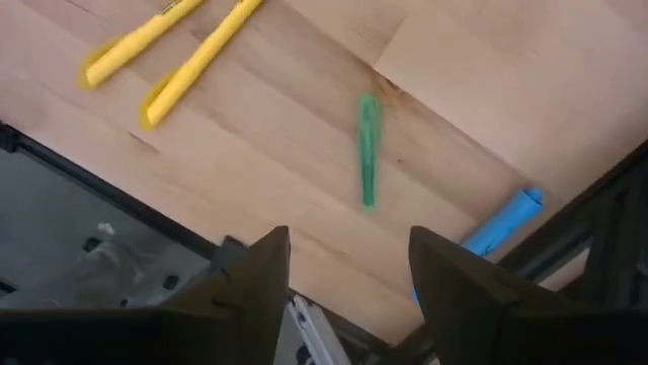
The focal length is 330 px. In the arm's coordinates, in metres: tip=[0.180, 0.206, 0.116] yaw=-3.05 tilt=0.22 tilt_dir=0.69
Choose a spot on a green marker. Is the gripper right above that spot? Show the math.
Green marker: at (369, 150)
Where the gripper would land: (370, 127)
Gap right in the image ≈ 0.001 m
Gap up in the image ≈ -0.016 m
Image right, in the arm's axes = (cos(yaw), sin(yaw)) = (cos(-3.05), sin(-3.05)) = (-0.996, -0.091)
Image up, in the arm's axes = (-sin(yaw), cos(yaw)) = (0.091, -0.996)
Move = gap right * image right + gap up * image up = 0.001 * (-0.996, -0.091) + (-0.016) * (0.091, -0.996) = (-0.002, 0.016) m
Goal = tip + move = (0.180, 0.206) + (-0.002, 0.016) = (0.178, 0.222) m
Distance to move = sqrt((-0.002)^2 + 0.016^2) = 0.016 m
Lined up (within 0.02 m)? 0.016 < 0.02, so yes
